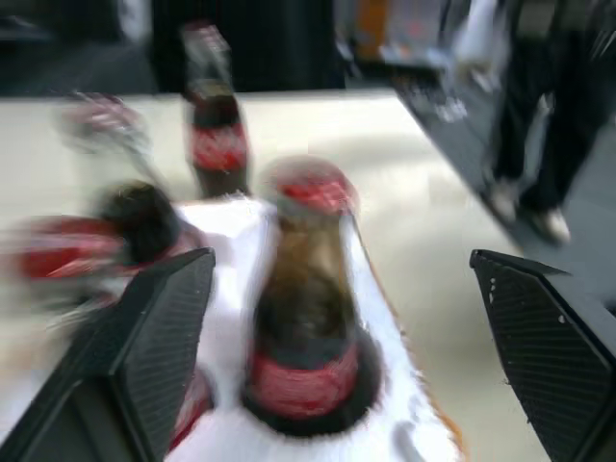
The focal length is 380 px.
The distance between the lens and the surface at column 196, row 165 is 0.348 meters.
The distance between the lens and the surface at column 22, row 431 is 0.050 meters.
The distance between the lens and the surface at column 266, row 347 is 0.164 meters.
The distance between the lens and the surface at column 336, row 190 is 0.148 meters.
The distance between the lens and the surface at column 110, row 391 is 0.056 meters.
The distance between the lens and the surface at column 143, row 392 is 0.062 meters.
